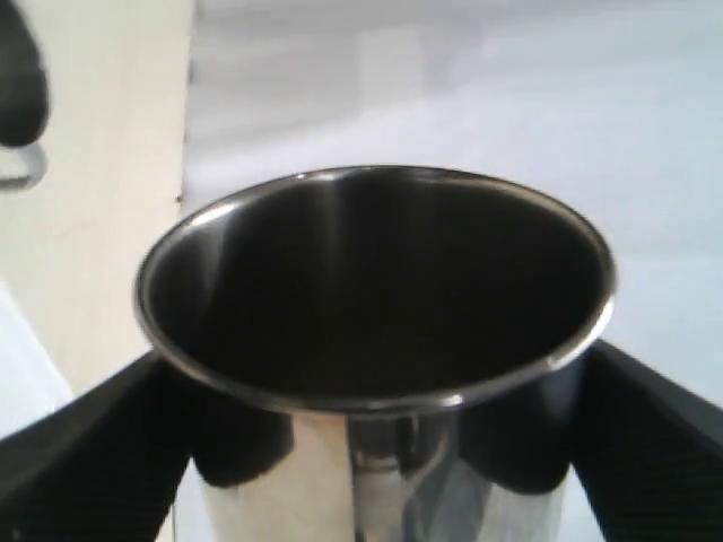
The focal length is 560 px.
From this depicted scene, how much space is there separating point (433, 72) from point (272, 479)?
0.60 meters

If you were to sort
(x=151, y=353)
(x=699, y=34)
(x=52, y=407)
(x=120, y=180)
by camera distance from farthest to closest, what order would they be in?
(x=699, y=34) > (x=120, y=180) > (x=52, y=407) > (x=151, y=353)

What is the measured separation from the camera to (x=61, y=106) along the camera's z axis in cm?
45.1

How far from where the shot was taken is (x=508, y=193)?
13.3 centimetres

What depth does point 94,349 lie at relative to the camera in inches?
17.84

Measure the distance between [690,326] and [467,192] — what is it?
0.48 meters

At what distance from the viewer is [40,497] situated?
6.5cm

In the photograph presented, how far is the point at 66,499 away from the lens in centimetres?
7.1

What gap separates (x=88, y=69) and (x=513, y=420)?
52.3 cm

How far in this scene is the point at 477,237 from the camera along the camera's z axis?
0.14 meters

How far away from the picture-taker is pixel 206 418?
89 millimetres

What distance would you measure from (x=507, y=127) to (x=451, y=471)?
22.20 inches

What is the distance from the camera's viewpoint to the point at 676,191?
559 mm

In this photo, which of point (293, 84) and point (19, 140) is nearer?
point (19, 140)

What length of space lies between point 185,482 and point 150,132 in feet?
1.18

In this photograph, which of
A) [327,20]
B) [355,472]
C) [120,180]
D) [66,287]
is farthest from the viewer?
[327,20]

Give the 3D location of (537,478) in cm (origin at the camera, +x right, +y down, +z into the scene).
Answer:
(2.9, 3.7, 9.1)

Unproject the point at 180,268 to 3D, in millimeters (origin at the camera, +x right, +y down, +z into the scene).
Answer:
(-39, 4, 120)

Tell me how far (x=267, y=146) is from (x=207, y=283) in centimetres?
54.6

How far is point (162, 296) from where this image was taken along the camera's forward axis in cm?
11.2

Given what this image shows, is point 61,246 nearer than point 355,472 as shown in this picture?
No

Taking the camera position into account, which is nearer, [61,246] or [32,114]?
[32,114]

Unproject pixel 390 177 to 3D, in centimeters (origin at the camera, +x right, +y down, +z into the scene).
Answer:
(0.8, -1.9, 14.6)
